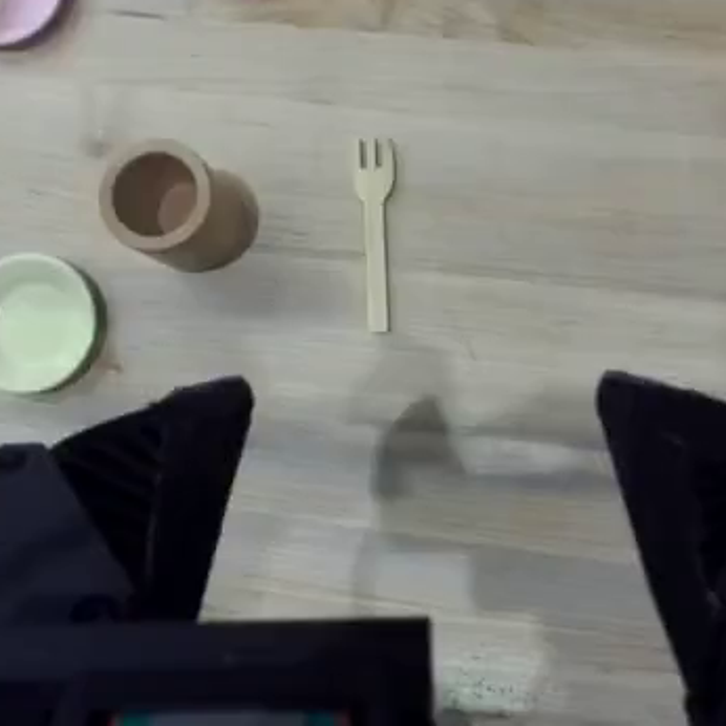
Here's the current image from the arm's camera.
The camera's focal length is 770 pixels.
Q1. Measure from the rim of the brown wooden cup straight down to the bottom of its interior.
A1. 4.5 centimetres.

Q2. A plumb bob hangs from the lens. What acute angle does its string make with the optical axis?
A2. 9 deg.

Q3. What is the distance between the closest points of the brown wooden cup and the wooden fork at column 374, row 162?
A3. 5.6 centimetres.

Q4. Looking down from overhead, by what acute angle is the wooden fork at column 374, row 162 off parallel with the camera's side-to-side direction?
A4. 90 deg.

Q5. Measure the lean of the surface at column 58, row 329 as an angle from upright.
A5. 84 deg.

